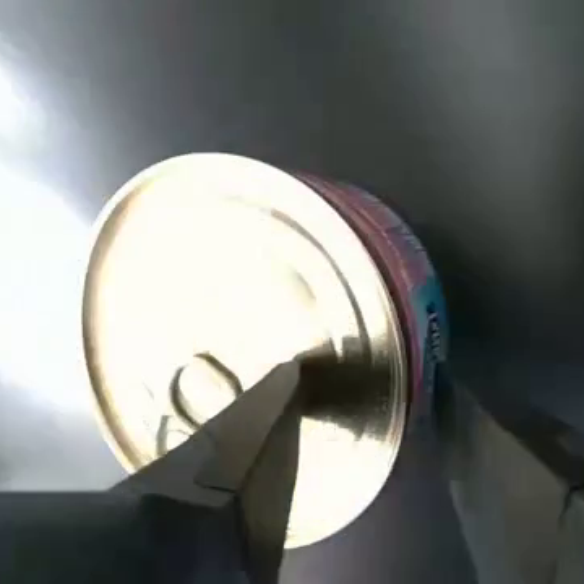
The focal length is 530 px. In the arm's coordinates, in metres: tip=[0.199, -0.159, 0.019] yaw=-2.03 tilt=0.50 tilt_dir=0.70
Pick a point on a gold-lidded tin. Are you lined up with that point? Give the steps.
Gold-lidded tin: pixel (250, 339)
Spot straight below the gripper: (374, 389)
Error right in the picture ≈ -0.019 m
Error up in the picture ≈ 0.012 m
Picture right, in the arm's axes = (cos(yaw), sin(yaw)) = (cos(-2.03), sin(-2.03)) = (-0.443, -0.896)
Picture up, in the arm's axes = (-sin(yaw), cos(yaw)) = (0.896, -0.443)
Move = error right × picture right + error up × picture up = -0.019 × (-0.443, -0.896) + 0.012 × (0.896, -0.443) = (0.019, 0.012) m
Target = tip + move = (0.199, -0.159) + (0.019, 0.012) = (0.218, -0.147) m
Length of the move = √(0.019² + 0.012²) = 0.022 m
Lined up (within 0.02 m)? 0.022 ≥ 0.02, so no
